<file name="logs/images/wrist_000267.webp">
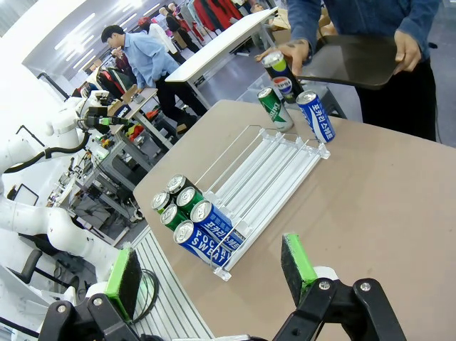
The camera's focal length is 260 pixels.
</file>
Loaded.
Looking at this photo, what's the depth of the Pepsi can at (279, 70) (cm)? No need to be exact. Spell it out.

sixty centimetres

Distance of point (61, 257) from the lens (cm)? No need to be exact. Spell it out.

two hundred seventy centimetres

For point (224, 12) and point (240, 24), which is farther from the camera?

point (224, 12)

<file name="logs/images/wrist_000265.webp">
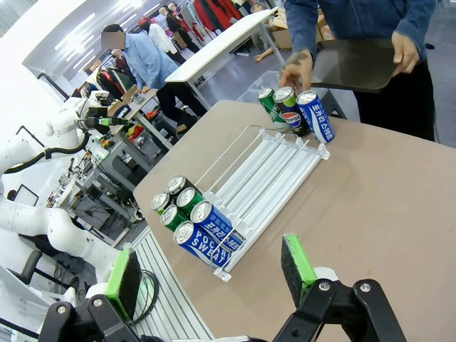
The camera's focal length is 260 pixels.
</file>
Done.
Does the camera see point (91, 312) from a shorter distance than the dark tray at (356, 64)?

yes

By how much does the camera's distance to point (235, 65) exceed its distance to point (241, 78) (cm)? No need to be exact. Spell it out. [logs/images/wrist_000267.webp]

fifty-eight centimetres

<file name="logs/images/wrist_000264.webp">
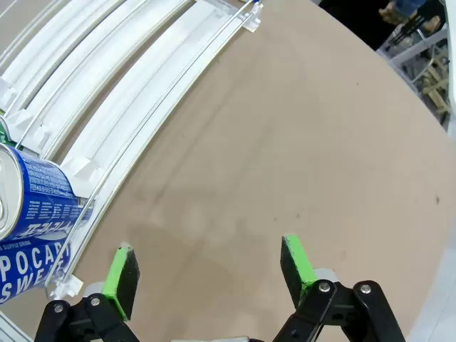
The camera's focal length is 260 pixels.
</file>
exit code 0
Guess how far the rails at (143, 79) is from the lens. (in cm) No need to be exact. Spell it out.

twenty-five centimetres

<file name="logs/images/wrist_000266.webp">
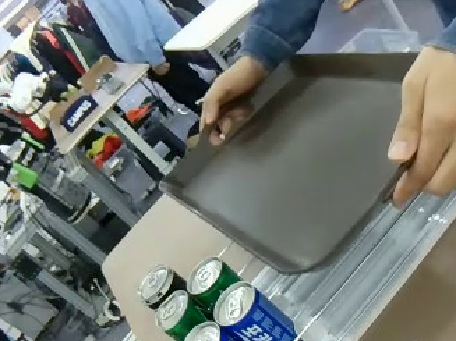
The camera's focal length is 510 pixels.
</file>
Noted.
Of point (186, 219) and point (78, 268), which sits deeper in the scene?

point (78, 268)

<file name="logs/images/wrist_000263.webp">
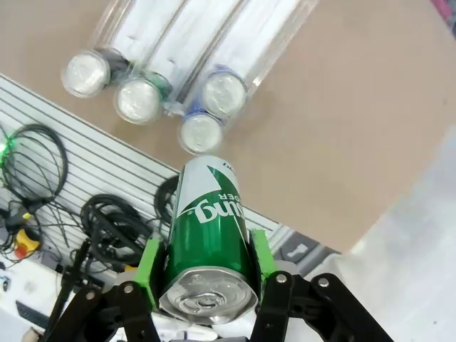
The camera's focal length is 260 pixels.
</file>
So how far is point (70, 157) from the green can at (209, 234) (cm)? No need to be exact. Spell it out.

sixty-two centimetres

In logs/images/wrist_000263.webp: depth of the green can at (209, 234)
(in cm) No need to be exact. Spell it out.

thirteen centimetres

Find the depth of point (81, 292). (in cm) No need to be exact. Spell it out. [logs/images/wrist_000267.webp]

two hundred forty-eight centimetres

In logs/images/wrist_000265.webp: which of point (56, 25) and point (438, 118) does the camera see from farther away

point (56, 25)

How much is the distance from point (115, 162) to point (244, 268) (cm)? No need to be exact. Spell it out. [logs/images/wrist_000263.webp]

fifty-seven centimetres

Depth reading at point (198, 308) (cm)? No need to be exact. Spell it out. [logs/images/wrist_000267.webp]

fifty-three centimetres

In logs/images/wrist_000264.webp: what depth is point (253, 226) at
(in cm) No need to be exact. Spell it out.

twenty-six centimetres

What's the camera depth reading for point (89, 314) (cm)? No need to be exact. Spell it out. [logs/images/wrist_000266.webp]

two hundred eighty-three centimetres

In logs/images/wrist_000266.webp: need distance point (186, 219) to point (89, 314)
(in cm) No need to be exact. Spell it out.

two hundred nine centimetres

